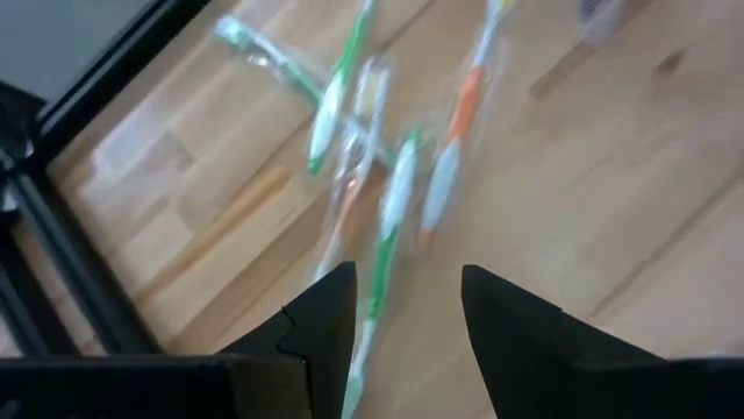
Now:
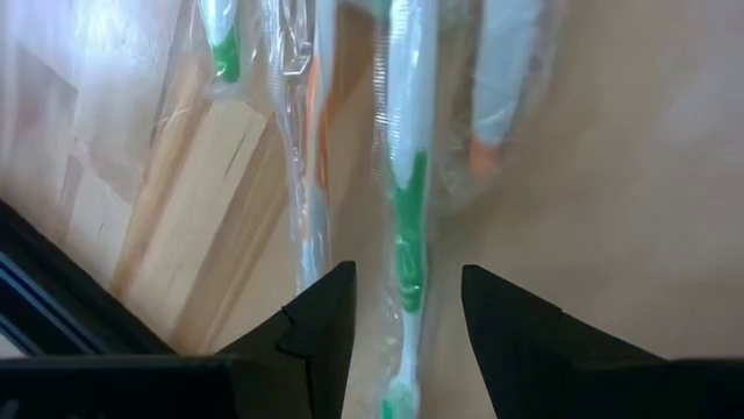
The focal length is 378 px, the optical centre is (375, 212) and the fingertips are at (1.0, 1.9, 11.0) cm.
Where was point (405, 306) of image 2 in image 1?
[368, 312]
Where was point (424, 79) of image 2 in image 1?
[406, 191]
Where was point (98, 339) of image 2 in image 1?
[115, 329]
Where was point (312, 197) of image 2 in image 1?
[332, 240]
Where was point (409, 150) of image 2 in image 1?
[391, 223]
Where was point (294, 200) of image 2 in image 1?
[323, 238]
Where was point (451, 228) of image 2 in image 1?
[404, 268]
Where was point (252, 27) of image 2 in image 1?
[334, 152]
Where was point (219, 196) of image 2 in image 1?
[266, 236]
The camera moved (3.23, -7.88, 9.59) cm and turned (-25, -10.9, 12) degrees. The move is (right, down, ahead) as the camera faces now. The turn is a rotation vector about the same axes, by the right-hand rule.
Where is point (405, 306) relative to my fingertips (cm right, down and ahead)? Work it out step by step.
Same point in image 1: (368, 312)
Lens distortion: small
Corrected for the turn = (368, 312) rotated by (25, 10.9, -12) degrees = (444, 137)
Shift in y = 137 - 306 = -169 px
Pixels from centre = 137 - 212 = -75 px
Depth = (focal length * move down - pixels from centre * move ahead) / shift = (378 * (-7.88) - (-75) * 9.59) / (-169) = (-2978.64 - (-719.25)) / (-169) = -2259.39 / (-169) = 13.4 cm
Right of the camera = (x - centre x) * depth / focal length = (405 - 375) * 13.4 / 378 = 1.1 cm
Down from the camera = (y - centre y) * depth / focal length = (306 - 212) * 13.4 / 378 = 3.3 cm
Offset = (right, down, depth) - fingertips = (1.1, 3.3, 13.4) - (1.0, 1.9, 11.0) = (0.1, 1.4, 2.4) cm
Between the fingers? no
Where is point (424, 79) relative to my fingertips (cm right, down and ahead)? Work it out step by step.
Same point in image 1: (406, 191)
Lens distortion: small
Corrected for the turn = (406, 191) rotated by (25, 10.9, -12) degrees = (465, -10)
Shift in y = -10 - 79 = -89 px
Pixels from centre = -10 - 212 = -222 px
Depth = (focal length * move down - pixels from centre * move ahead) / shift = (378 * (-7.88) - (-222) * 9.59) / (-89) = (-2978.64 - (-2128.98)) / (-89) = -849.66 / (-89) = 9.5 cm
Right of the camera = (x - centre x) * depth / focal length = (424 - 375) * 9.5 / 378 = 1.2 cm
Down from the camera = (y - centre y) * depth / focal length = (79 - 212) * 9.5 / 378 = -3.3 cm
Offset = (right, down, depth) - fingertips = (1.2, -3.3, 9.5) - (1.0, 1.9, 11.0) = (0.2, -5.2, -1.5) cm
Between the fingers? no
